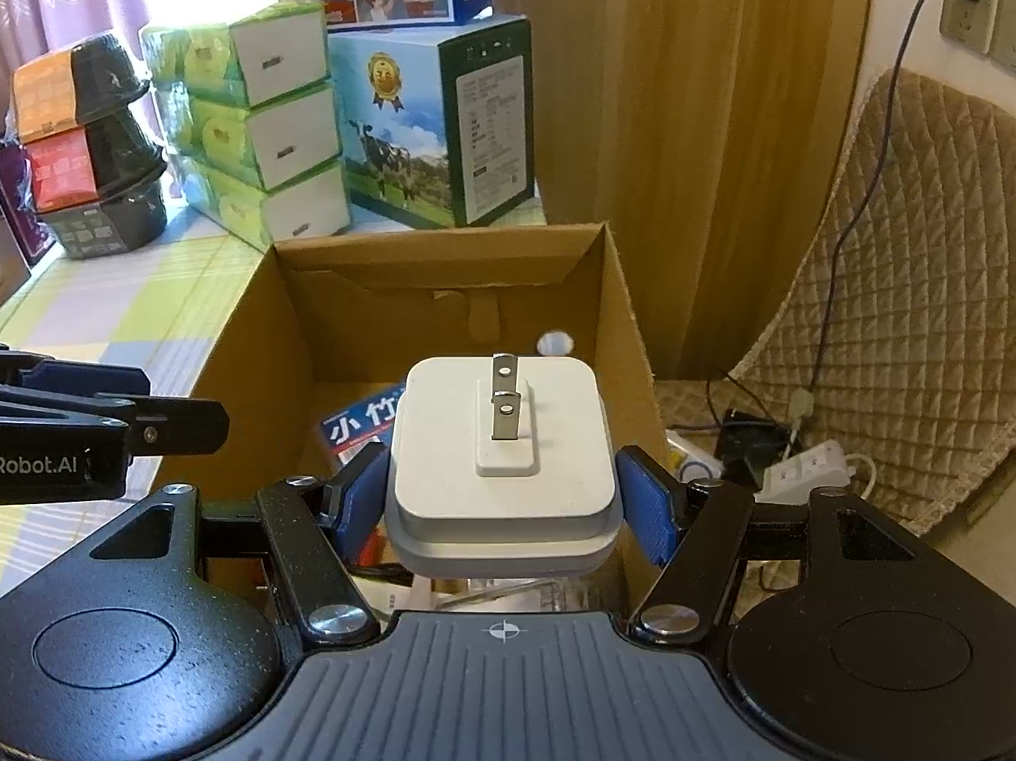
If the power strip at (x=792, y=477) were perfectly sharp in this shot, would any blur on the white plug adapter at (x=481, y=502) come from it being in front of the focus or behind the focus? in front of the focus
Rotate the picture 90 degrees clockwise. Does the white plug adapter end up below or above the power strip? above
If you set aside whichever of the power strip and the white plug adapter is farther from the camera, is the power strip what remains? no
